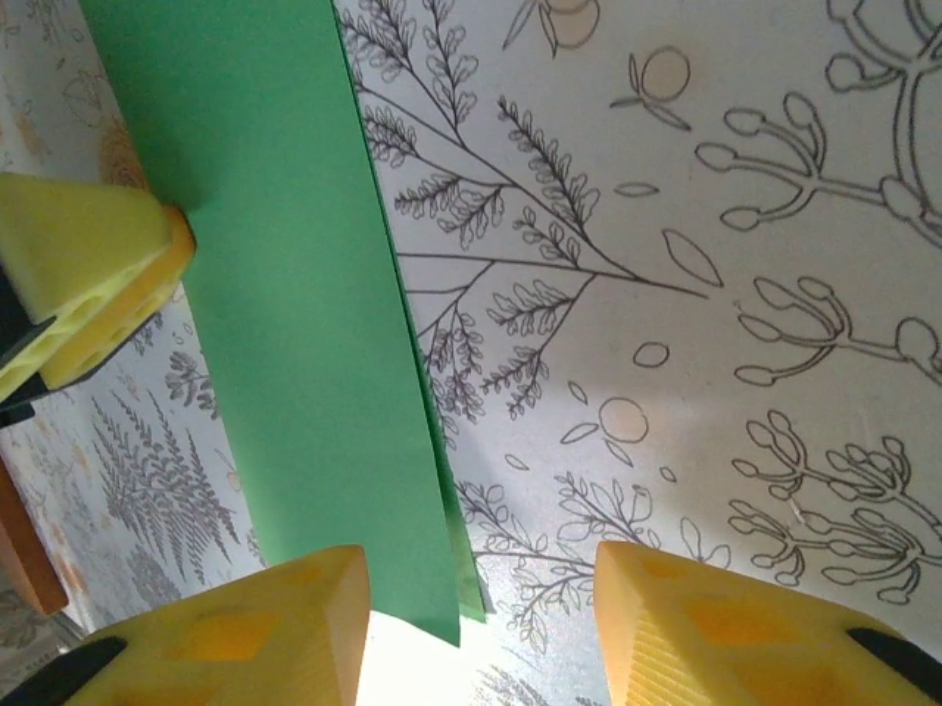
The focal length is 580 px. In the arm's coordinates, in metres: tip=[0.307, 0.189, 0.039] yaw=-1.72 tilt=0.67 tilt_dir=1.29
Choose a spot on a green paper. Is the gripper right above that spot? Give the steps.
Green paper: pixel (237, 102)
Where the gripper would land: (568, 492)
Error right in the image ≈ -0.090 m
Error up in the image ≈ 0.075 m
Image right, in the arm's axes = (cos(yaw), sin(yaw)) = (cos(-1.72), sin(-1.72)) = (-0.149, -0.989)
Image up, in the arm's axes = (-sin(yaw), cos(yaw)) = (0.989, -0.149)
Move = error right × image right + error up × image up = -0.090 × (-0.149, -0.989) + 0.075 × (0.989, -0.149) = (0.088, 0.078) m
Target = tip + move = (0.307, 0.189) + (0.088, 0.078) = (0.395, 0.267) m
Length of the move = √(0.088² + 0.078²) = 0.118 m
Lined up (within 0.02 m)? 0.118 ≥ 0.02, so no
